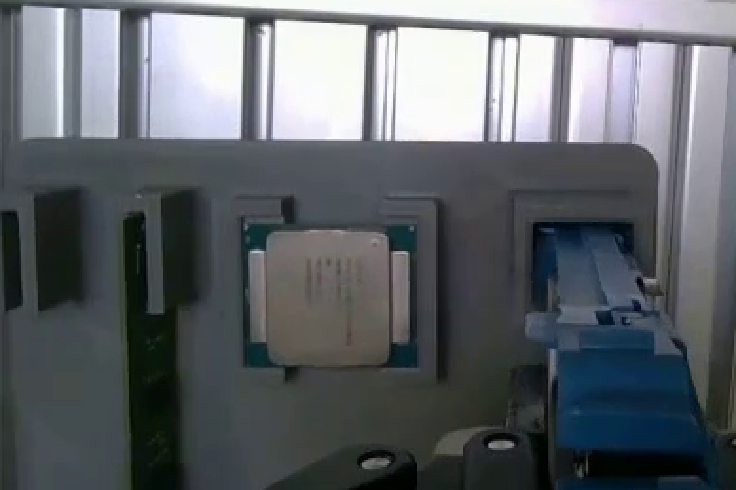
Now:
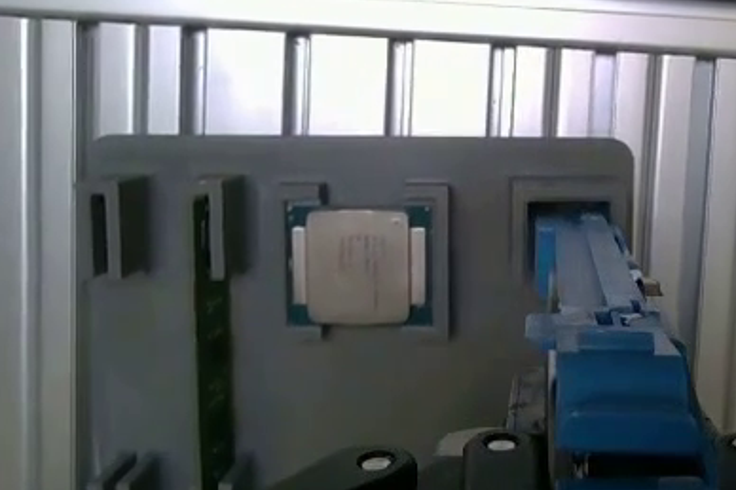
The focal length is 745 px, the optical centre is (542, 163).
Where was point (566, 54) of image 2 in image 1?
[578, 44]
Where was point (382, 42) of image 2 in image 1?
[360, 30]
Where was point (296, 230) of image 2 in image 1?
[254, 254]
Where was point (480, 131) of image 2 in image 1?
[477, 136]
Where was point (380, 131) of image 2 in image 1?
[357, 136]
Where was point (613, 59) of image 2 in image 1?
[634, 51]
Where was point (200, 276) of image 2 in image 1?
[133, 309]
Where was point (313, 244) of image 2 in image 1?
[274, 270]
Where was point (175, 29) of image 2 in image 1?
[113, 14]
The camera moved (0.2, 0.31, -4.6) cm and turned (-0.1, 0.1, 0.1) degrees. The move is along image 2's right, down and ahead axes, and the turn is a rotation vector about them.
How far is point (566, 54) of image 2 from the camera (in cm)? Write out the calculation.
Same point in image 1: (578, 44)
Lens distortion: small
Corrected for the turn = (578, 44) rotated by (0.1, -0.1, -0.1) degrees = (576, 43)
Parallax in y = 43 - 54 = -11 px
Pixels from centre = 43 - 163 = -120 px
Depth = (focal length * move down - pixels from centre * move ahead) / parallax = (745 * 0.31 - (-120) * (-4.6)) / (-11) = (230.95 - 552) / (-11) = -321.05 / (-11) = 29.2 cm
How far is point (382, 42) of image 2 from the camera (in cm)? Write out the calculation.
Same point in image 1: (360, 30)
Lens distortion: small
Corrected for the turn = (360, 30) rotated by (0.1, -0.1, -0.1) degrees = (358, 29)
Parallax in x = 358 - 382 = -24 px
Pixels from centre = 358 - 542 = -184 px
Depth = (focal length * move right - pixels from centre * move ahead) / parallax = (745 * 0.2 - (-184) * (-4.6)) / (-24) = (149 - 846.4) / (-24) = -697.4 / (-24) = 29.1 cm
